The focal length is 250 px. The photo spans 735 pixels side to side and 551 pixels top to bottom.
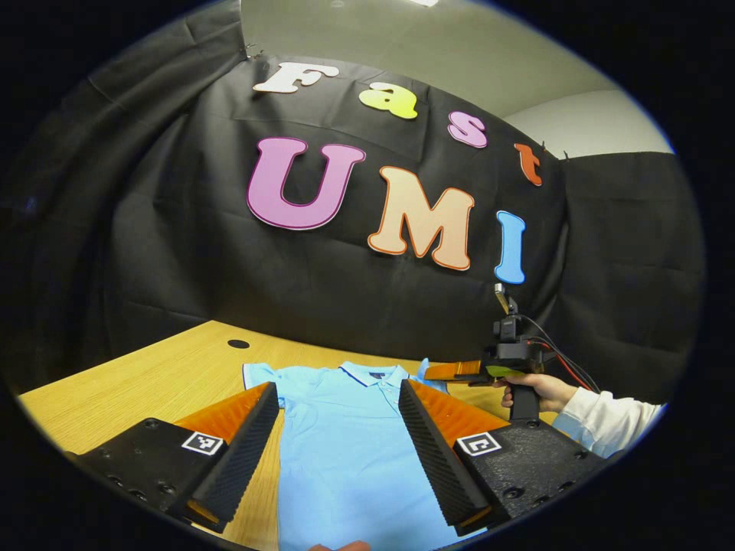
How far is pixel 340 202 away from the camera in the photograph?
25.27 inches

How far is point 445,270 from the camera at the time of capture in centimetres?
70.0

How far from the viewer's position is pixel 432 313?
2.294 ft

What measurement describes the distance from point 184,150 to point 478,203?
3.220ft

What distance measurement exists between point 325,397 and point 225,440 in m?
0.34

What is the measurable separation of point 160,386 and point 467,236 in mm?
838

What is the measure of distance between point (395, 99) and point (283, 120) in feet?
1.34

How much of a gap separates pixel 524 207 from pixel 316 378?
3.046 ft

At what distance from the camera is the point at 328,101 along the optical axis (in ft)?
2.04

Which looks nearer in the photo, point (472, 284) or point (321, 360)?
point (321, 360)

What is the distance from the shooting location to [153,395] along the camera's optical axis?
18.0cm

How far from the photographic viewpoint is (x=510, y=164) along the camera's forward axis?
750 millimetres

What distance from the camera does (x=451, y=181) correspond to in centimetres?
70.6

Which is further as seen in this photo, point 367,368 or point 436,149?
point 436,149

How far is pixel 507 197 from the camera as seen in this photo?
74.4 centimetres

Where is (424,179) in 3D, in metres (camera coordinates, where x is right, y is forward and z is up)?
(0.181, 0.689, 0.334)

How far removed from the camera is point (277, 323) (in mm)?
632

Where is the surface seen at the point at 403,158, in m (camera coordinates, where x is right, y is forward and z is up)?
(0.118, 0.674, 0.409)

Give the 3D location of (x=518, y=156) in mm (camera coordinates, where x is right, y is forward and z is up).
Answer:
(643, 759, 560)

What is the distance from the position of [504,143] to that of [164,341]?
1299 mm
